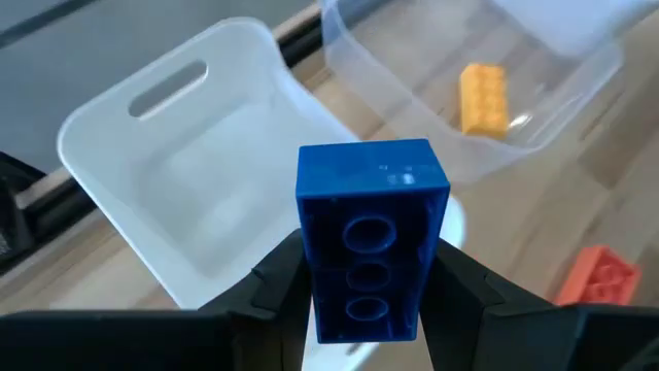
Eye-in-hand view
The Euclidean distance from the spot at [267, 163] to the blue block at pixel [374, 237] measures 19.8 cm.
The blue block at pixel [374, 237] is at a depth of 7.8 cm.
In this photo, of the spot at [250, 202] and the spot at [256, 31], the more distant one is the spot at [250, 202].
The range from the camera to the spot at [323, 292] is 9.0 cm.
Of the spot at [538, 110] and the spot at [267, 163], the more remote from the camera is the spot at [538, 110].
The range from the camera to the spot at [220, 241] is 23.9 cm.
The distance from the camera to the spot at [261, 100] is 27.5 cm.
